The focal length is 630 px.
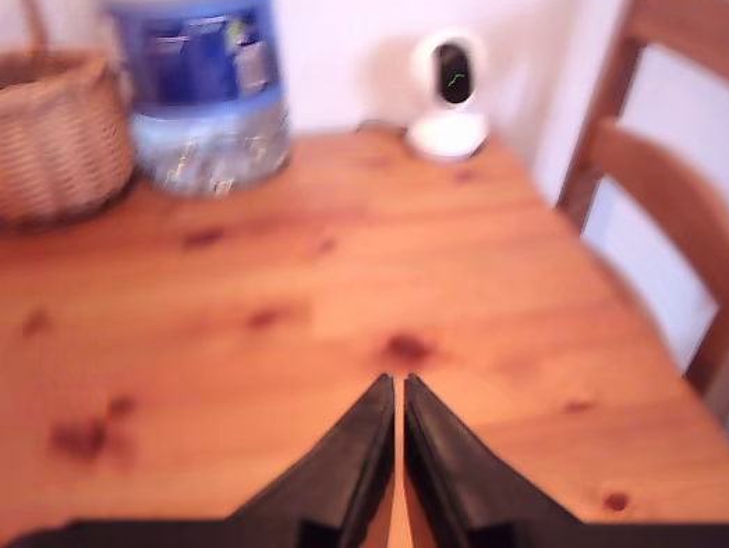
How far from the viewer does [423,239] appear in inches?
20.91

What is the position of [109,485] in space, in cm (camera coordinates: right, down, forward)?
(-13.5, 11.2, 34.4)

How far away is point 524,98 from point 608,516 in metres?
0.56

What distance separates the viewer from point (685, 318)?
987 millimetres

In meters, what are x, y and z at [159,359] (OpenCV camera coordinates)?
(-0.136, 0.056, 0.427)

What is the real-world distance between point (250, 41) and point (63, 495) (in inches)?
15.63

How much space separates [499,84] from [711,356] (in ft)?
1.30

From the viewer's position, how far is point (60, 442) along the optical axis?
372 mm

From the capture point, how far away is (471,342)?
415mm

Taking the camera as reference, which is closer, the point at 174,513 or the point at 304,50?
the point at 174,513

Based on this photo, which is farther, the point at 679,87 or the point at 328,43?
the point at 679,87

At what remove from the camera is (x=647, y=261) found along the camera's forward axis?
2.984 ft

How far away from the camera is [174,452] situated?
35.8 cm

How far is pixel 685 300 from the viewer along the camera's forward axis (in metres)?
0.96

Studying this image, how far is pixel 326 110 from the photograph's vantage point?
728mm

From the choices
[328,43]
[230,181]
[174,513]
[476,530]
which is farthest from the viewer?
[328,43]

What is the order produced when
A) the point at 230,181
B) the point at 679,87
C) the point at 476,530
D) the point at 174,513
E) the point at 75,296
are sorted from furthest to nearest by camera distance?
1. the point at 679,87
2. the point at 230,181
3. the point at 75,296
4. the point at 174,513
5. the point at 476,530

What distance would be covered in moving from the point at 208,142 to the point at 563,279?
0.35 m

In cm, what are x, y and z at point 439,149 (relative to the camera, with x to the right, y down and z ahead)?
(7.9, -13.0, 65.6)

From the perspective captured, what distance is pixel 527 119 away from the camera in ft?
2.50

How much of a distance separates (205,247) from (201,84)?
0.15 metres

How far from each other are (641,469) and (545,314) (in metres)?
0.13

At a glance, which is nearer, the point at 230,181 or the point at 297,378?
the point at 297,378
